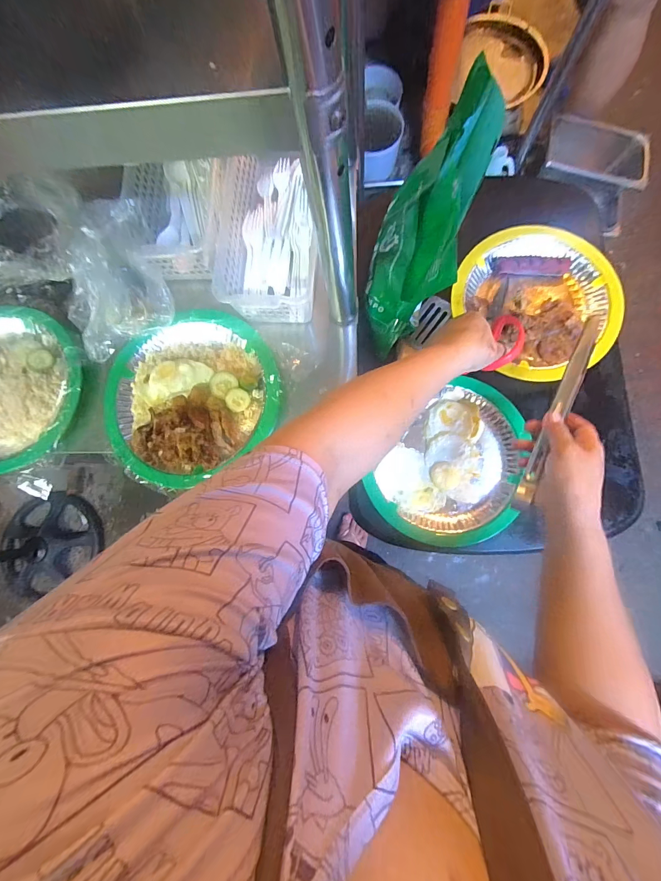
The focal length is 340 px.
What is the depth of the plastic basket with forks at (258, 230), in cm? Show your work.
Opposite edges: (280, 158), (267, 323)
True size: about 23.1 cm
Size in the image = sqrt((280 - 267)^2 + (323 - 158)^2) = 166 px
Distance = focal length * true size / size in the image = 340 * 23.1 / 166 = 47.3 cm
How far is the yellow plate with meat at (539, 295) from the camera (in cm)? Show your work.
Opposite edges: (451, 303), (625, 303)
True size: about 28.0 cm
Size in the image = 625 - 451 = 174 px
Distance = focal length * true size / size in the image = 340 * 28.0 / 174 = 54.7 cm
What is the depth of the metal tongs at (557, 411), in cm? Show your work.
Opposite edges: (599, 317), (520, 502)
True size: about 24.0 cm
Size in the image = sqrt((599 - 520)^2 + (502 - 317)^2) = 201 px
Distance = focal length * true size / size in the image = 340 * 24.0 / 201 = 40.6 cm
